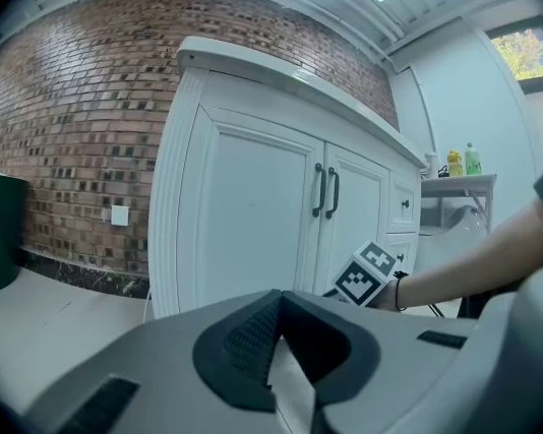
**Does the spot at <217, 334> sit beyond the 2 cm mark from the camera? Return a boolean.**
True

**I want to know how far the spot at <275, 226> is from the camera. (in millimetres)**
Approximately 340 mm.

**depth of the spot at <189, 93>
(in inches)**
Approximately 10.0 in.

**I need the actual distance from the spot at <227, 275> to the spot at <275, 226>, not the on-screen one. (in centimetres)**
Approximately 14.8 cm.

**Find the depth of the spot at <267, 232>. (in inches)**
Approximately 13.2 in.

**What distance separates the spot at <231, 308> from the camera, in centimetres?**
Approximately 7.9 cm.

